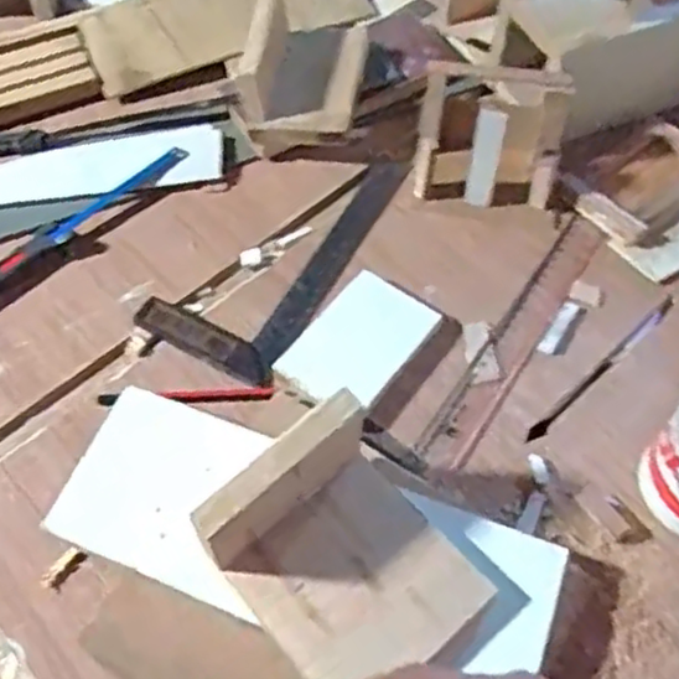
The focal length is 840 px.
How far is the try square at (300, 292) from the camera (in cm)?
67.9
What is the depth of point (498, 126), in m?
0.638
